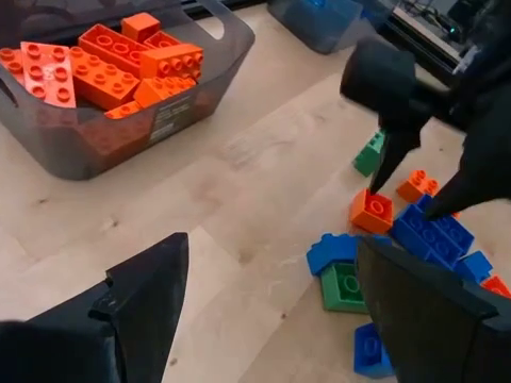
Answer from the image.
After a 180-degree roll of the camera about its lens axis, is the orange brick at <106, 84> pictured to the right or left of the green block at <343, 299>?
right

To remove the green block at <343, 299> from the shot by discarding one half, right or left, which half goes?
right

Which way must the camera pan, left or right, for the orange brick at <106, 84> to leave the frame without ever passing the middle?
right

